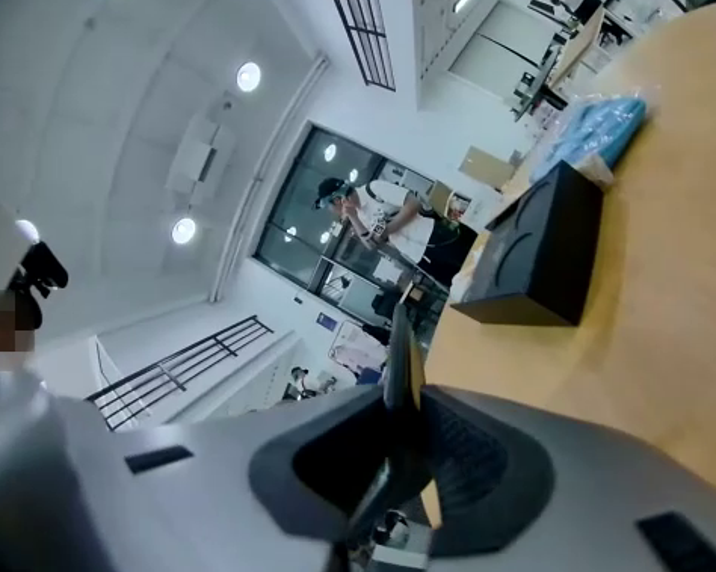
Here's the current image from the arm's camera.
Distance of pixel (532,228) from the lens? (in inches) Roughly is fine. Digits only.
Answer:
9
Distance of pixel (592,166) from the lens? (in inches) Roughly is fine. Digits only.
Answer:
7
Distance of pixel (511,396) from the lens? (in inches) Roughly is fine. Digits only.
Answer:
9
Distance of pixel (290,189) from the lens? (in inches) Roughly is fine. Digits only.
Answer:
194
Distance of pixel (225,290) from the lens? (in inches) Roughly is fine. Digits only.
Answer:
213
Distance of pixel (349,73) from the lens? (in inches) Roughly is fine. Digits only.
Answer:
156
